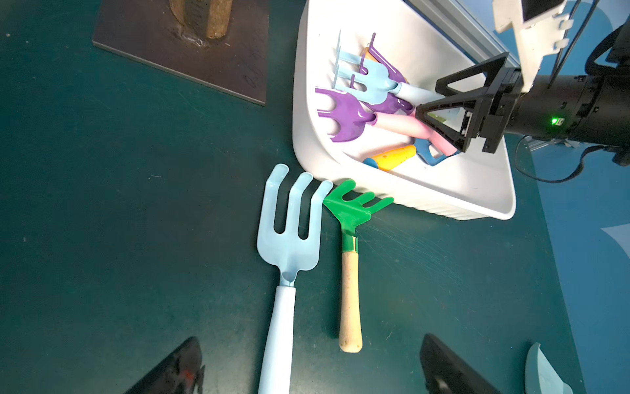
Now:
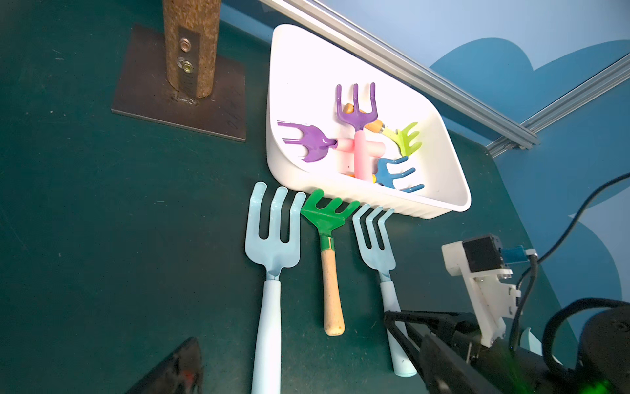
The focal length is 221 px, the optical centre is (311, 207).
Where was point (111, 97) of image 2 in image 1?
[92, 23]
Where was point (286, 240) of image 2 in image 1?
[305, 237]
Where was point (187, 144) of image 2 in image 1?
[192, 102]
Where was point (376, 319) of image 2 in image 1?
[392, 330]
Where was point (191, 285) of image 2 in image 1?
[191, 284]
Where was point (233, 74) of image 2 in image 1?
[255, 10]
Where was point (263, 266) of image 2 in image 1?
[276, 267]
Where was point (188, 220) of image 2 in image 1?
[190, 203]
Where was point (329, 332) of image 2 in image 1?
[344, 349]
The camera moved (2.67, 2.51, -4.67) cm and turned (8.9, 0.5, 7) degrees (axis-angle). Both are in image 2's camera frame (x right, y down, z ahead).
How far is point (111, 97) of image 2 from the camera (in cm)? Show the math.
Match in image 1: (92, 23)
Lens distortion: small, but non-square pixels can throw off triangulation
Estimated depth ≈ 23.9 cm
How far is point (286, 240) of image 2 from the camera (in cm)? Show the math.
Match in image 1: (305, 237)
Lens distortion: small
Without the rotation = (305, 237) rotated by (-8.9, -0.5, -7) degrees = (309, 274)
Disparity in y = 274 - 240 = 34 px
Pixels from centre = 274 - 207 = 67 px
Depth = (focal length × move down - pixels from centre × move ahead) / disparity = (221 × 2.51 - 67 × (-4.67)) / 34 = (554.71 - (-312.89)) / 34 = 867.6 / 34 = 25.5 cm
